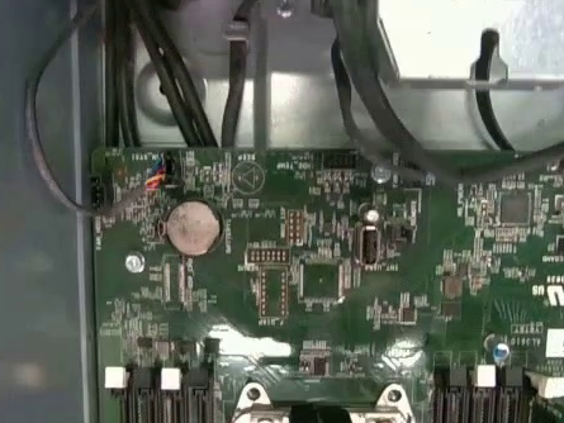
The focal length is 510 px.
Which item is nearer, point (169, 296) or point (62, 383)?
point (62, 383)

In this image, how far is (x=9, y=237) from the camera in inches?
5.59

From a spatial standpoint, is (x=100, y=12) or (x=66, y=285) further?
(x=100, y=12)

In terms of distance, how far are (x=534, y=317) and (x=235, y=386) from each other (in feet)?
0.398

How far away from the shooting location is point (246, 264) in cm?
19.5

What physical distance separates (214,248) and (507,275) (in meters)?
0.114

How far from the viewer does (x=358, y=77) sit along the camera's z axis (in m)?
0.125

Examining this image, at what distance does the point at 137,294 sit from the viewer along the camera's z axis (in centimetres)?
19.6

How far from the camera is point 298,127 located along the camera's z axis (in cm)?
20.5

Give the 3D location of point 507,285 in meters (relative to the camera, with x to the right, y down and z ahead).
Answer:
(0.088, 0.029, 0.194)

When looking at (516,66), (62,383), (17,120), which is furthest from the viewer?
(62,383)

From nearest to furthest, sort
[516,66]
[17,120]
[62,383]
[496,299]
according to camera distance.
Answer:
[516,66]
[17,120]
[62,383]
[496,299]

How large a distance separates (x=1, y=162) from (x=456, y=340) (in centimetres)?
16.9

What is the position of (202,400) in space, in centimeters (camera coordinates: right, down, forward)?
(-3.2, 7.5, 19.6)

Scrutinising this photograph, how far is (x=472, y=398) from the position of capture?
193 millimetres

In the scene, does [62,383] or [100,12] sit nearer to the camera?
[62,383]

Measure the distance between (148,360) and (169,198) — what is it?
65 mm

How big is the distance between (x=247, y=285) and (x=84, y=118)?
0.291 ft

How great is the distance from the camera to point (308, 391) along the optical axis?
19.7 centimetres

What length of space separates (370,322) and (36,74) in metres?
0.144

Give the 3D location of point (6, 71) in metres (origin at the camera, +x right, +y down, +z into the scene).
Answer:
(-0.076, -0.039, 0.141)

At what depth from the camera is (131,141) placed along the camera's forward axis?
20.5cm

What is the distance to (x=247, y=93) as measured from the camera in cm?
20.7
